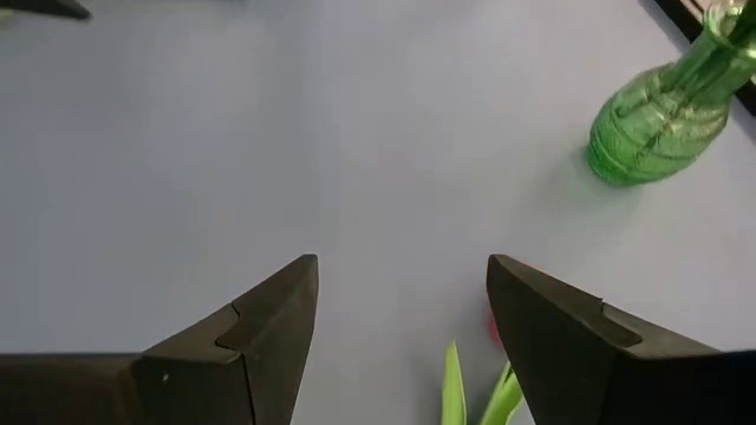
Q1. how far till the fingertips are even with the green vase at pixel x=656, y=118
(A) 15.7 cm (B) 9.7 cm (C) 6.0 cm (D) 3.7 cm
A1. A

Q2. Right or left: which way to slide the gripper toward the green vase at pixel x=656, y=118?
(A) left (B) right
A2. B

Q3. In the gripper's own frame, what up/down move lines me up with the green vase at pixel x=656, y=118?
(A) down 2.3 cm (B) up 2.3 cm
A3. B

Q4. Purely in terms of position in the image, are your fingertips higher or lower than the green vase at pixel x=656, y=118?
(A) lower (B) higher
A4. A

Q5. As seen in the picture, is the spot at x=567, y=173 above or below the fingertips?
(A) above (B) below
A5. A

